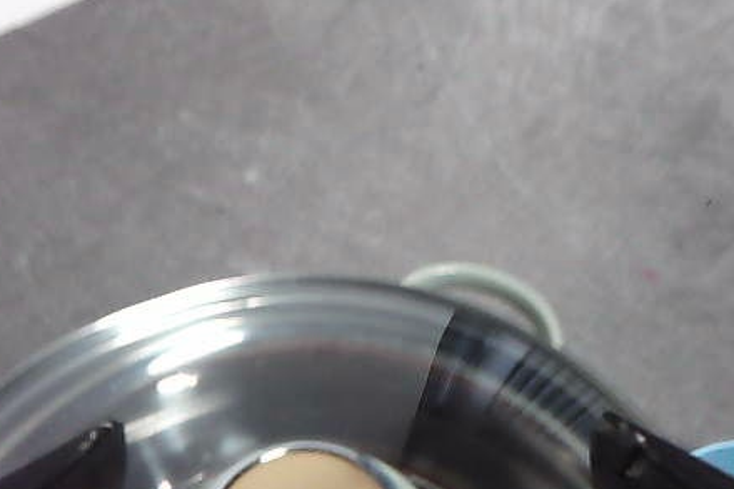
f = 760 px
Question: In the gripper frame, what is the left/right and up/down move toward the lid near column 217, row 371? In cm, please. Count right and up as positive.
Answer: -4.9, -4.7

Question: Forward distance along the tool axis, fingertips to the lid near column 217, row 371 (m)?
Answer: 0.120

